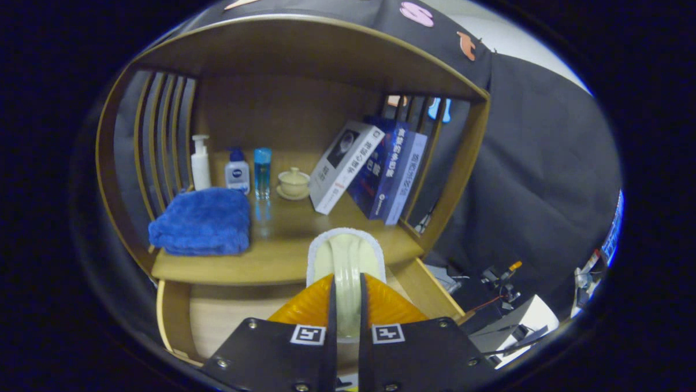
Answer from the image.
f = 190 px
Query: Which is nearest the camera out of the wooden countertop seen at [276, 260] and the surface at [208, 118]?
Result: The wooden countertop seen at [276, 260] is closer to the camera.
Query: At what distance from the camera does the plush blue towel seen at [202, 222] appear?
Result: Maybe 0.224 m.
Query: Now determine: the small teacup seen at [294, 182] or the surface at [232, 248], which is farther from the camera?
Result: That would be the small teacup seen at [294, 182].
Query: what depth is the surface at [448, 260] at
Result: 1.011 m or so.
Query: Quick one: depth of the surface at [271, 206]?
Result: Somewhere near 0.414 m.
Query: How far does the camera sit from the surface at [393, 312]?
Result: I'd say 0.078 m.
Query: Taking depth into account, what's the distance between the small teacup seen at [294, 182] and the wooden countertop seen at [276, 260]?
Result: Around 0.214 m.
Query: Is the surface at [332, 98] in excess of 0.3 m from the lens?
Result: Yes.
